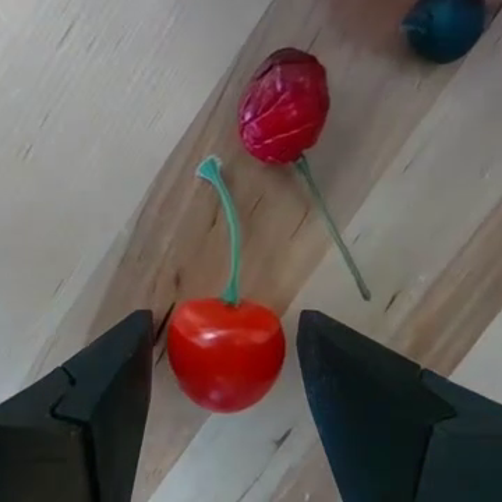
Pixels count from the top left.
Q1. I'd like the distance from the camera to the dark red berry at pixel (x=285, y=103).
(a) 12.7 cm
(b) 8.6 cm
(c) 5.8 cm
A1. b

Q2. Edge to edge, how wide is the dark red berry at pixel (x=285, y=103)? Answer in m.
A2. 0.017 m.

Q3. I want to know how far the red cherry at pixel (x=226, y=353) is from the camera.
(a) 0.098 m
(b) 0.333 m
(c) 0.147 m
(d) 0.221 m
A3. a

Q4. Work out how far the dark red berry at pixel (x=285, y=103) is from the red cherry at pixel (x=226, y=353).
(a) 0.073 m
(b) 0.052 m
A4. b

